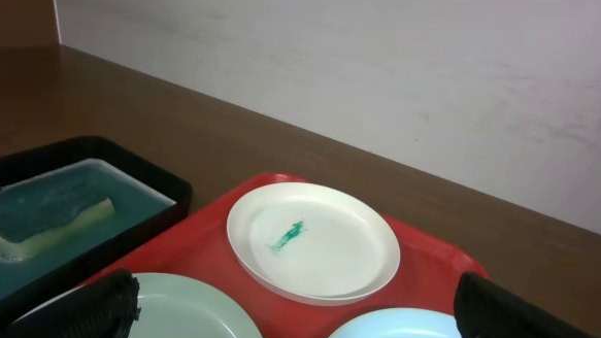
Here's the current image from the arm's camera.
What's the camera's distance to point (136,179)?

412 mm

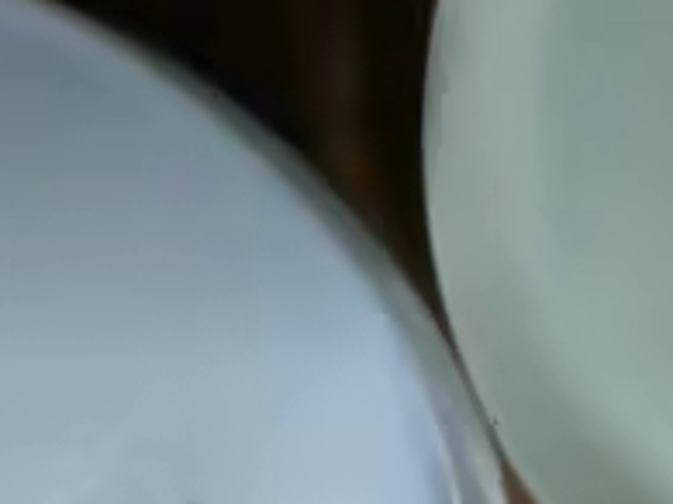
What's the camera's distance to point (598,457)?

181 mm

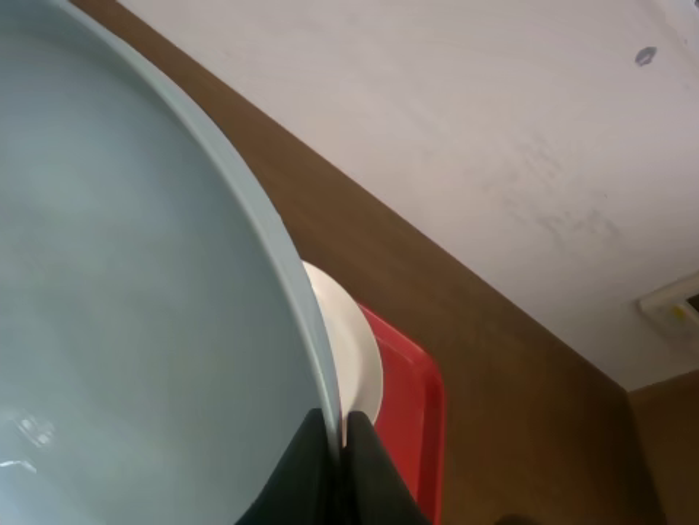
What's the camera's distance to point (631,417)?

868 mm

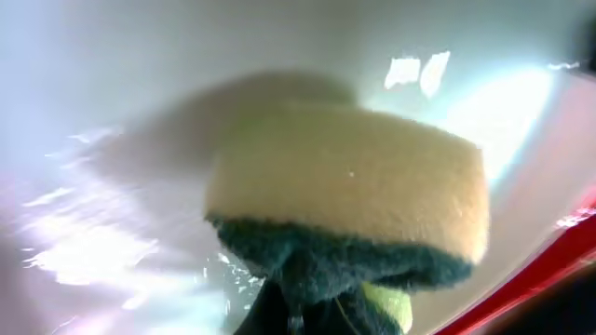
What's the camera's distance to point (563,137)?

119 mm

